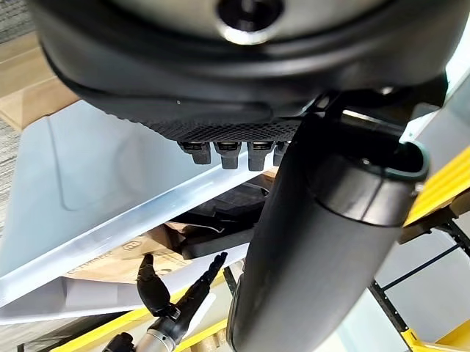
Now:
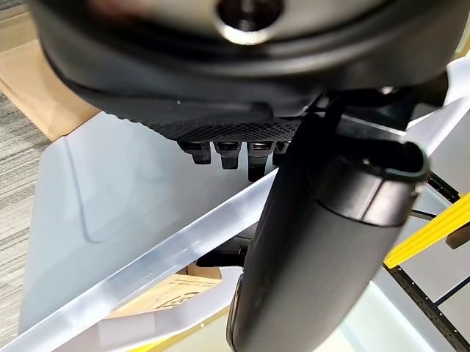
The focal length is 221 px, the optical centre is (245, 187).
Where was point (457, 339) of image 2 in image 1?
[396, 319]
